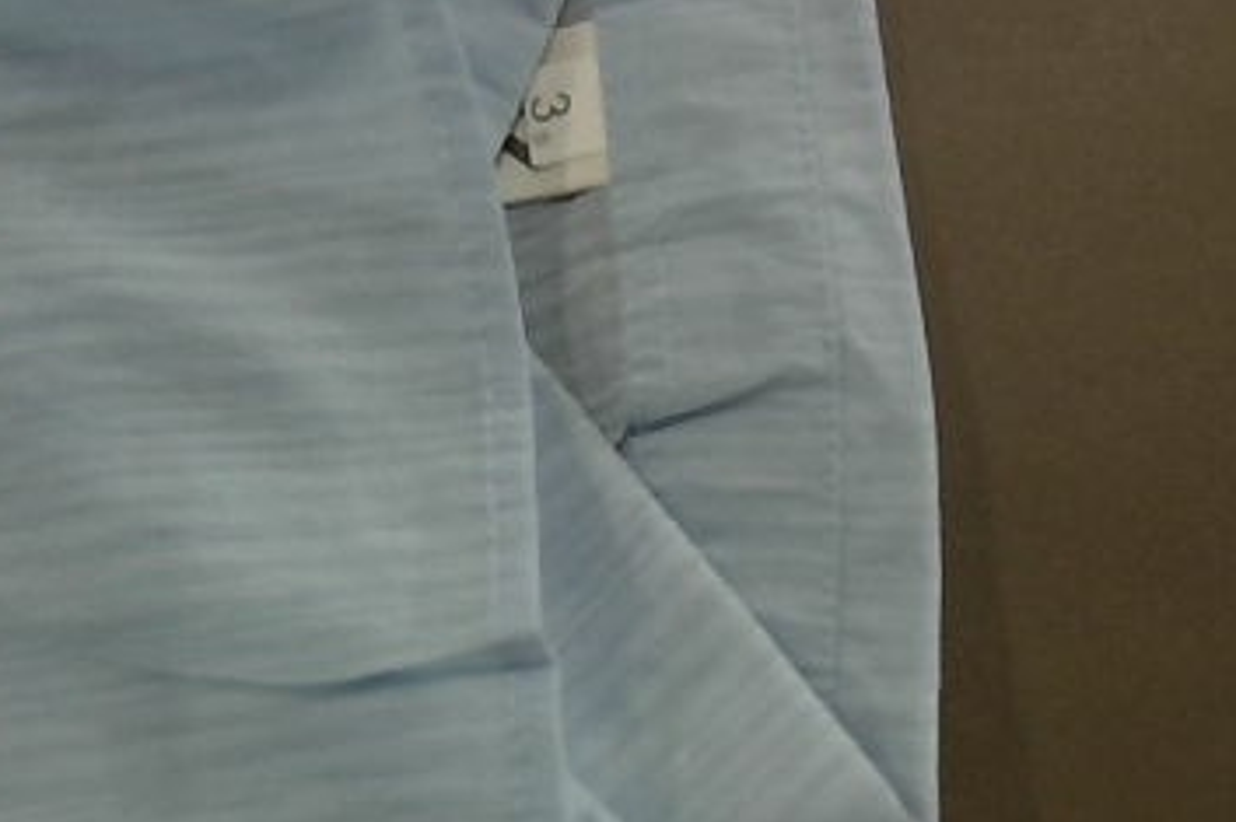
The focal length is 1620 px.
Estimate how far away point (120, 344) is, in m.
0.24
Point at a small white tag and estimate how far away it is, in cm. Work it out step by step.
Position in the image: (558, 141)
Edge pixels: (553, 36), (553, 197)
Span in the image = 197 − 36 = 161 px
Actual span ≈ 2.4 cm
Distance from the camera = focal length × actual span / span in the image = 1620 × 2.4 / 161 = 24.1 cm
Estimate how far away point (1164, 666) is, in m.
0.22
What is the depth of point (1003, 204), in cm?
22.9
